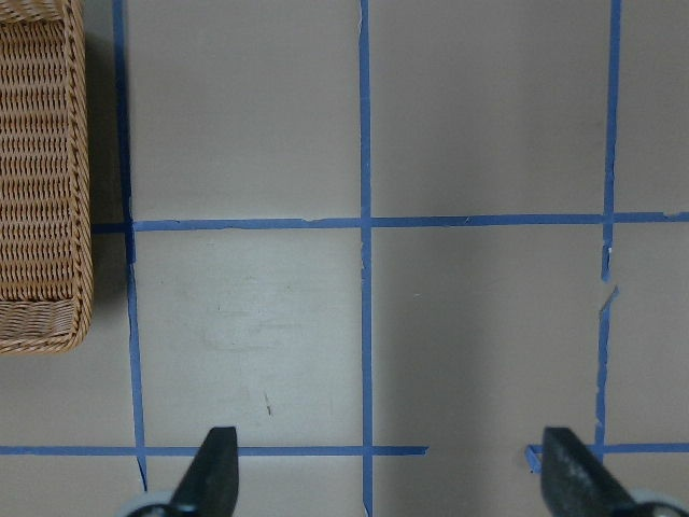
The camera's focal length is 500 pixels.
<question>Tell me the distance between the camera and the spot at column 365, row 131. (Unit: cm) Just the number.</question>
<answer>49</answer>
<question>Does the spot at column 557, row 236 or the spot at column 610, row 486 sit farther from the camera?</question>
<answer>spot at column 557, row 236</answer>
<question>distance the spot at column 195, row 234 and the spot at column 282, row 380
(Unit: cm) Just the number.</question>
<answer>17</answer>
<question>Distance, the spot at column 484, row 421 to the spot at column 610, row 486? (Unit: cm) Just the number.</question>
<answer>42</answer>
<question>What distance separates the spot at column 195, row 234 from the camera? (Unit: cm) Just the number.</question>
<answer>50</answer>
